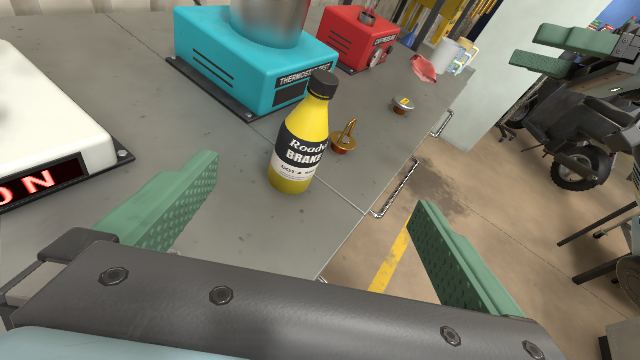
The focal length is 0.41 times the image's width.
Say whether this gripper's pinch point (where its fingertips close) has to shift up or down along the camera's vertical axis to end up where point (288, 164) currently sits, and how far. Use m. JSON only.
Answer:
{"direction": "up", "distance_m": 0.028}

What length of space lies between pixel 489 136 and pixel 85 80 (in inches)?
139.08

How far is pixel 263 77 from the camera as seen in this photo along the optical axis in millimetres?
453

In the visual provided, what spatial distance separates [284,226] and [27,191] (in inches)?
10.66

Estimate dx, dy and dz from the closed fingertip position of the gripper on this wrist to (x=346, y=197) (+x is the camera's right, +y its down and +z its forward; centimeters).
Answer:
(4.5, 2.2, 30.4)

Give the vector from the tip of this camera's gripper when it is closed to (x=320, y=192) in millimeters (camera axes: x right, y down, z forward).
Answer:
(2, 14, 292)

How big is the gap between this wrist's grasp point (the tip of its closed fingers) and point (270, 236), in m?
0.228

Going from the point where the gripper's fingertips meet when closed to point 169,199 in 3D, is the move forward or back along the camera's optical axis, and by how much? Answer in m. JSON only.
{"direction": "back", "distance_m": 0.054}

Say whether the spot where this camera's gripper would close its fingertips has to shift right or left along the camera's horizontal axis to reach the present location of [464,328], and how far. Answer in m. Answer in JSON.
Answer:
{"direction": "right", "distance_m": 0.034}

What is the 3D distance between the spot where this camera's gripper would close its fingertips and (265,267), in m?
0.214

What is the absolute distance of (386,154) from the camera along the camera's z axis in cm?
58.2

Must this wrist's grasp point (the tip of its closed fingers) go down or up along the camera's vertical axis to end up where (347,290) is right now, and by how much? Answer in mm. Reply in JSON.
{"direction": "down", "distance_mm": 19}

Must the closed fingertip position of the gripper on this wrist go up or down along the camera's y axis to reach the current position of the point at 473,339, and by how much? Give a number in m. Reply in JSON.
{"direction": "down", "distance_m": 0.029}

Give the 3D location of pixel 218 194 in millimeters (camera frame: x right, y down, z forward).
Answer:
(-140, 20, 378)

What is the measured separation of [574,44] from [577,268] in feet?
8.018

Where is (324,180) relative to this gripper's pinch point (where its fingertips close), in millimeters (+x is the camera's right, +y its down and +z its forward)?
(8, -6, 313)

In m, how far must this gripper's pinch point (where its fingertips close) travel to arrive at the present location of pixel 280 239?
0.228

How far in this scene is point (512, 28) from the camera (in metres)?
2.027

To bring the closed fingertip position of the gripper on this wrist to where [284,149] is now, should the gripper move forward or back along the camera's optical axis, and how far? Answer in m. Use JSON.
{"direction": "forward", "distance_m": 0.208}

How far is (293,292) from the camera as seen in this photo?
60 mm
